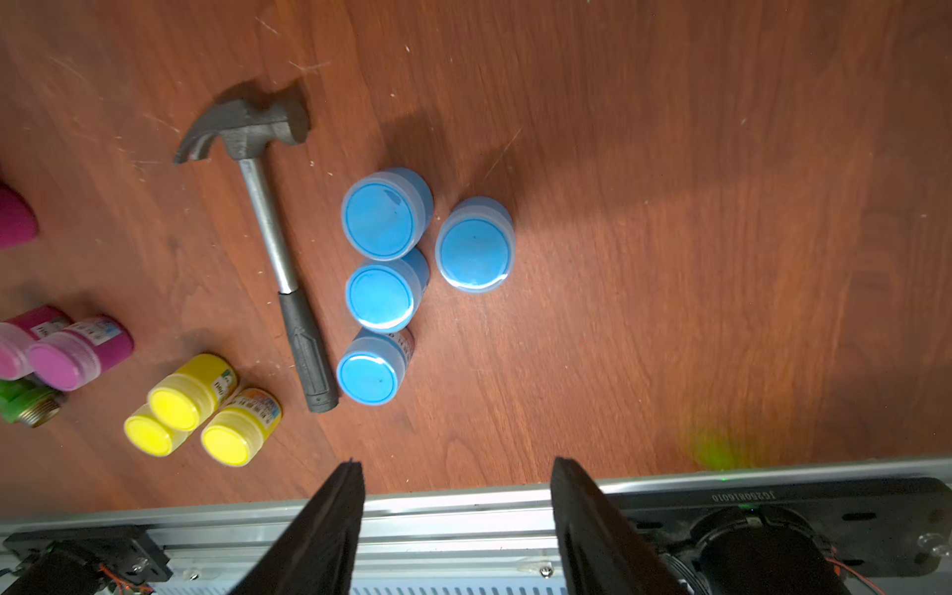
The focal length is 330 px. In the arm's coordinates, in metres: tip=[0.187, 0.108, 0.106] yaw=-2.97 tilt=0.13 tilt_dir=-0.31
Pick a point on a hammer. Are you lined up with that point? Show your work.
Hammer: pixel (246, 127)
Spot straight below the gripper: (481, 317)
Gap right in the image ≈ -0.103 m
Gap up in the image ≈ 0.088 m
Image right, in the arm's axes = (cos(yaw), sin(yaw)) = (cos(-2.97), sin(-2.97)) = (-0.985, -0.171)
Image up, in the arm's axes = (-sin(yaw), cos(yaw)) = (0.171, -0.985)
Move = gap right * image right + gap up * image up = -0.103 * (-0.985, -0.171) + 0.088 * (0.171, -0.985) = (0.117, -0.069) m
New position = tip + move = (0.187, 0.108) + (0.117, -0.069) = (0.304, 0.039) m
Distance to move = sqrt(0.117^2 + (-0.069)^2) = 0.136 m
Lined up (within 0.02 m)? 0.136 >= 0.02, so no
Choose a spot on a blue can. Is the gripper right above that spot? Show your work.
Blue can: pixel (388, 203)
Spot straight below the gripper: (481, 317)
Gap right in the image ≈ -0.036 m
Gap up in the image ≈ 0.062 m
Image right, in the arm's axes = (cos(yaw), sin(yaw)) = (cos(-2.97), sin(-2.97)) = (-0.985, -0.171)
Image up, in the arm's axes = (-sin(yaw), cos(yaw)) = (0.171, -0.985)
Move = gap right * image right + gap up * image up = -0.036 * (-0.985, -0.171) + 0.062 * (0.171, -0.985) = (0.046, -0.055) m
New position = tip + move = (0.187, 0.108) + (0.046, -0.055) = (0.233, 0.053) m
Distance to move = sqrt(0.046^2 + (-0.055)^2) = 0.072 m
Lined up (within 0.02 m)? 0.072 >= 0.02, so no
